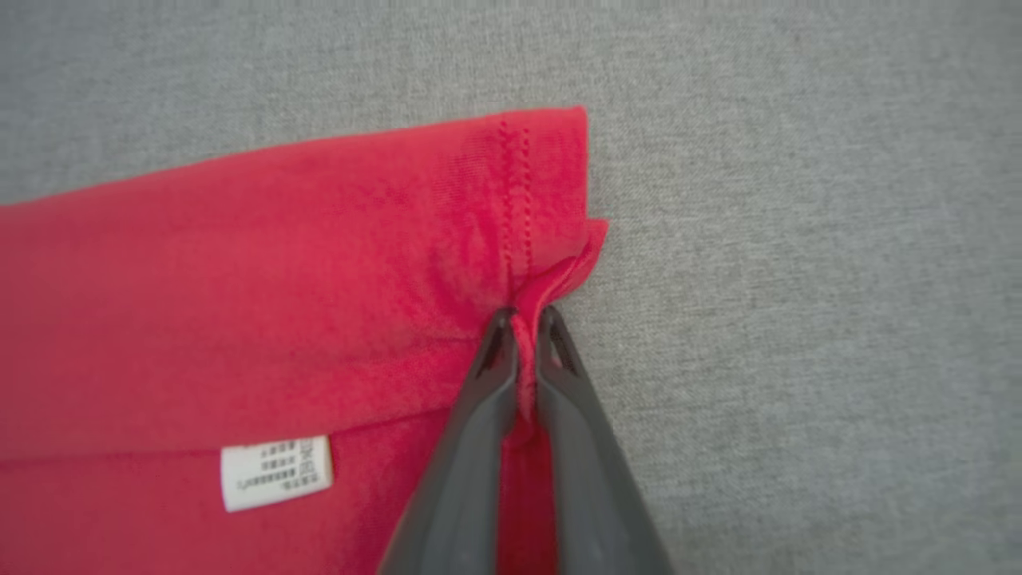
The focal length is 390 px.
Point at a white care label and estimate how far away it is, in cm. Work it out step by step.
Location: (276, 471)
Endpoints: (221, 480), (332, 467)
Span in pixels = sqrt((332 - 221)**2 + (480 - 467)**2) = 112 px
Actual span ~ 2.7 cm
Depth = focal length * actual span / span in pixels = 390 * 2.7 / 112 = 9.4 cm
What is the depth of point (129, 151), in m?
0.115
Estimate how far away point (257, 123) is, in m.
0.115
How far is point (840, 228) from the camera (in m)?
0.104
